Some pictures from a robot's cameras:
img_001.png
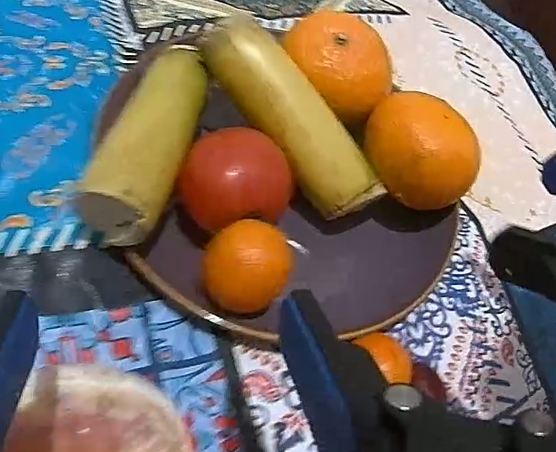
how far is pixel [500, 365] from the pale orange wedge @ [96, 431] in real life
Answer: 19.6 centimetres.
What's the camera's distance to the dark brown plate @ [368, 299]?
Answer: 22.5 centimetres.
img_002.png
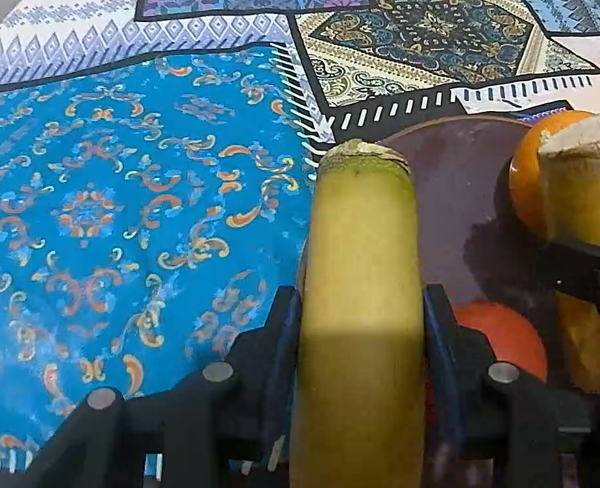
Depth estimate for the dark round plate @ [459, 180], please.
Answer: 17.6 centimetres.
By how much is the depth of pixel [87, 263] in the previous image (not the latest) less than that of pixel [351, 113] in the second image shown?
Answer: 3.1 centimetres.
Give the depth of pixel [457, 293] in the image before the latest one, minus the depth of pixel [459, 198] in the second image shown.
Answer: 7.5 centimetres.
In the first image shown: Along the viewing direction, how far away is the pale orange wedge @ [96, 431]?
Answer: 15.6 centimetres.
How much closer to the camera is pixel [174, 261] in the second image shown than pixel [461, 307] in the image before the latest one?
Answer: 7.6 centimetres.
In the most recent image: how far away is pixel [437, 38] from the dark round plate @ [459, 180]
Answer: 16.4 centimetres.
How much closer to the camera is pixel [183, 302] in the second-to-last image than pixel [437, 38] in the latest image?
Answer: 7.6 centimetres.
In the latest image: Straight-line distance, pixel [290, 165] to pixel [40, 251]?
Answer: 13.5 centimetres.
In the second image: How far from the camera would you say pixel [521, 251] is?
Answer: 16.6 centimetres.
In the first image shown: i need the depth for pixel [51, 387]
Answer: 15.5 centimetres.
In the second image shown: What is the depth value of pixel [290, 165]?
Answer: 19.7 centimetres.
